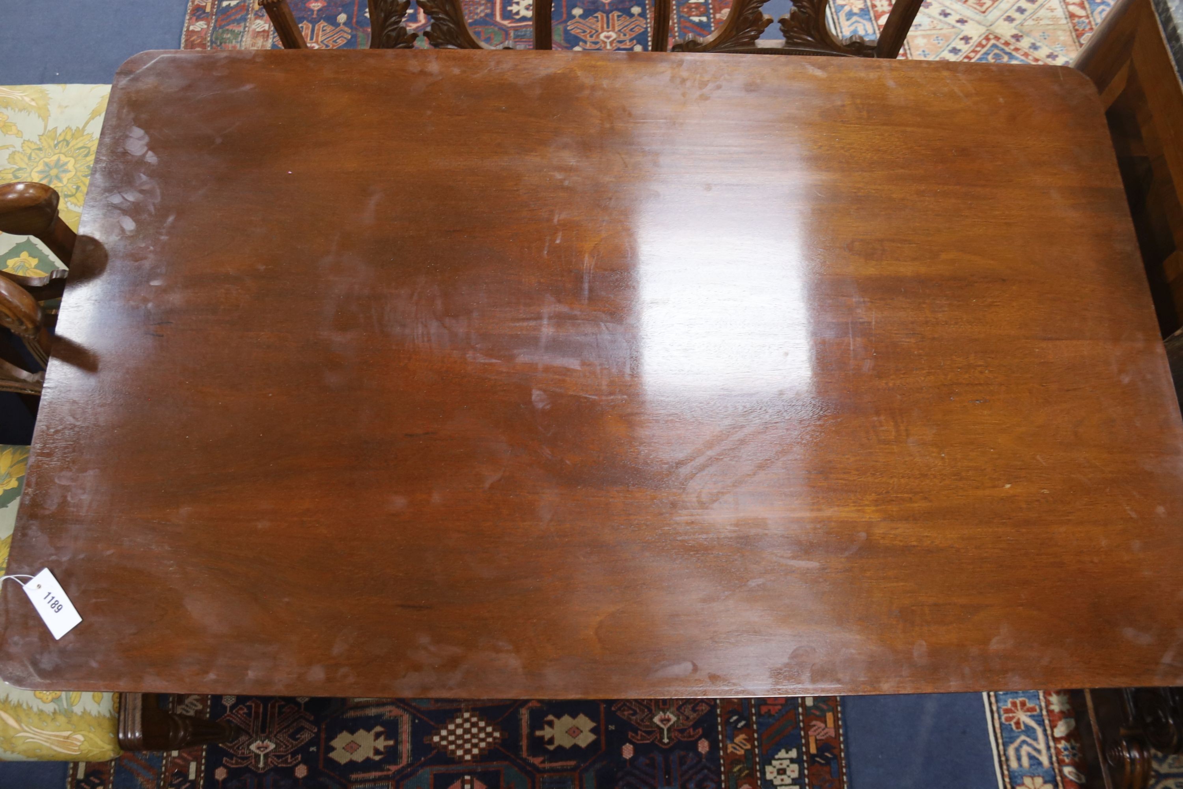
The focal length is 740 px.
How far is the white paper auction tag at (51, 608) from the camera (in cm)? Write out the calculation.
Edges: (34, 576), (70, 630)
Actual span ≈ 8.2 cm
Span in the image = √((70 - 34)² + (630 - 576)²) = 65 px
Depth = focal length · actual span / span in the image = 740 · 8.2 / 65 = 93.4 cm
